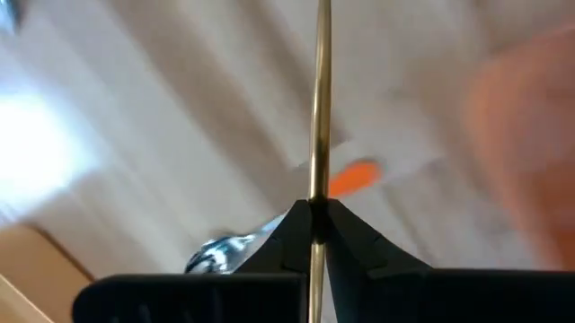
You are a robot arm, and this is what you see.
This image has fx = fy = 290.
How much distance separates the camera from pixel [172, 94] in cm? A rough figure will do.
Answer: Approx. 20 cm
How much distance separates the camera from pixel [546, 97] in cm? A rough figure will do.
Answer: Approx. 16 cm
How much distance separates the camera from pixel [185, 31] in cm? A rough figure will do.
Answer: Approx. 18 cm
